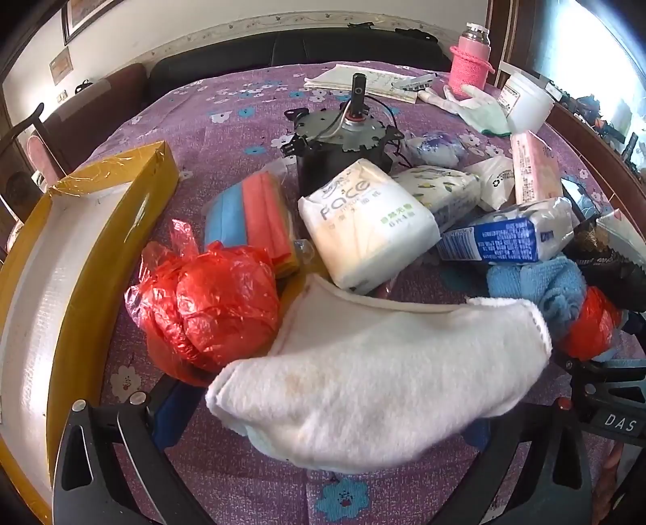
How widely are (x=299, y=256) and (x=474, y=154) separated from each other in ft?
0.812

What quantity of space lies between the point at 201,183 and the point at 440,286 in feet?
0.649

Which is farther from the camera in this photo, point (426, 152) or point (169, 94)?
point (169, 94)

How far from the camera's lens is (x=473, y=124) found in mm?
249

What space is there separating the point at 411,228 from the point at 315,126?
0.090 meters

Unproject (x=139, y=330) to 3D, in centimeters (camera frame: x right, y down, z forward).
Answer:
(-10.8, 3.5, 11.5)

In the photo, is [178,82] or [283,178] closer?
[283,178]

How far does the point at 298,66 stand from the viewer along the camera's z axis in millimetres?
440

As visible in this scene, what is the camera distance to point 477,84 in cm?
31.6

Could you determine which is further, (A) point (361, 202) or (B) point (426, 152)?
(B) point (426, 152)

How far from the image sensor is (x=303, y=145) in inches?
5.11

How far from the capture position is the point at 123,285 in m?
0.125

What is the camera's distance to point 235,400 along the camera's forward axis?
0.055 metres

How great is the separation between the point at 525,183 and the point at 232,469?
0.243 m

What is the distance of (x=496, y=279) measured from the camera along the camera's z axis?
0.100 m

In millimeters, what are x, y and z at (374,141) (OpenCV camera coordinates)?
(30, -75, 127)

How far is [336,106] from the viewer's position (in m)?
0.272
